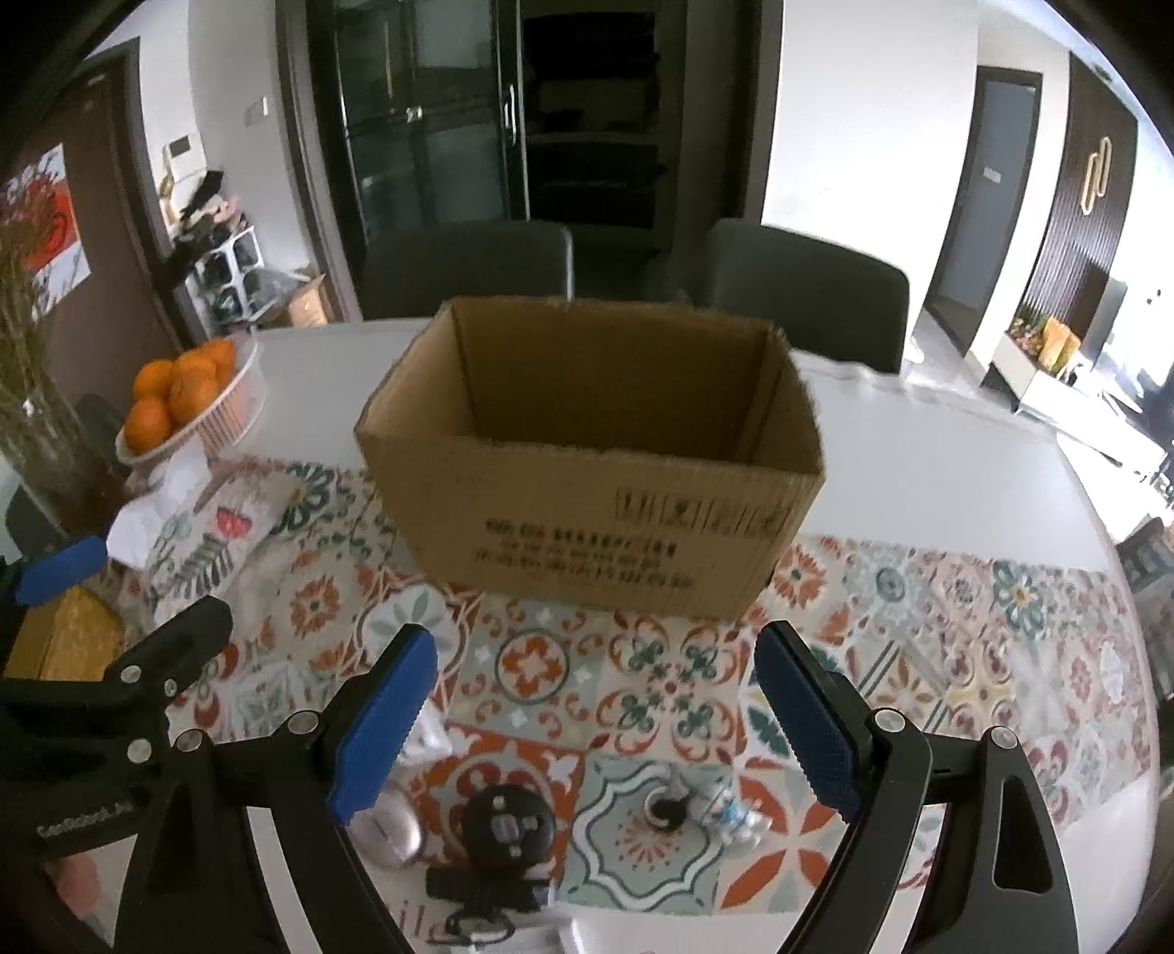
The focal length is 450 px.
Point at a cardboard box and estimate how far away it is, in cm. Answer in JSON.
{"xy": [609, 455], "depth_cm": 19.4}
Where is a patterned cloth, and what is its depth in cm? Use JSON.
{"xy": [572, 704], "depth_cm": 27.1}
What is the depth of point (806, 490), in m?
0.189
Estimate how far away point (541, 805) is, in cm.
21.1
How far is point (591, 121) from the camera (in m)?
2.169
